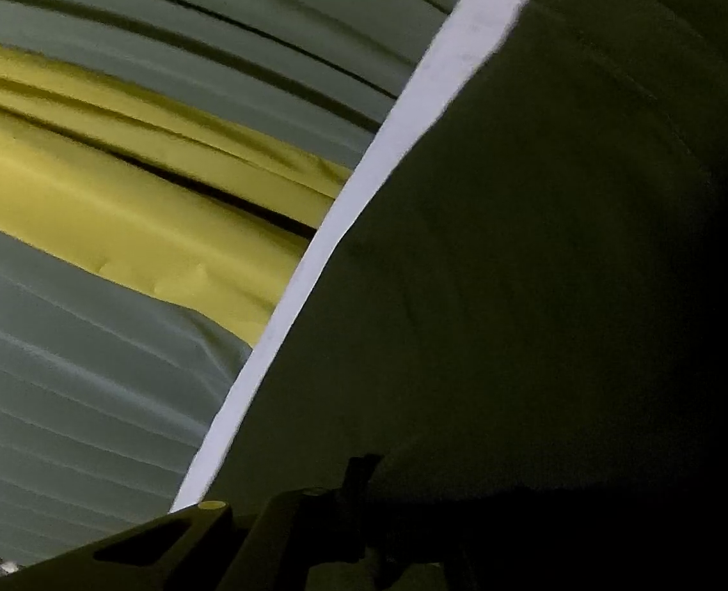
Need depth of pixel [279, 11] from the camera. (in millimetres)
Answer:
750 mm
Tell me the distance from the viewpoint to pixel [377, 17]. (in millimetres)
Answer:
801 mm
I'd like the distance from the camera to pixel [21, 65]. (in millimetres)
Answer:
650 mm
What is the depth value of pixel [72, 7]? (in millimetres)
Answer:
625 mm
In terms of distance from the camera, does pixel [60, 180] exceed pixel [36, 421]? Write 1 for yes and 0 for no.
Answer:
0
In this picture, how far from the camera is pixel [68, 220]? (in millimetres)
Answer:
791 mm
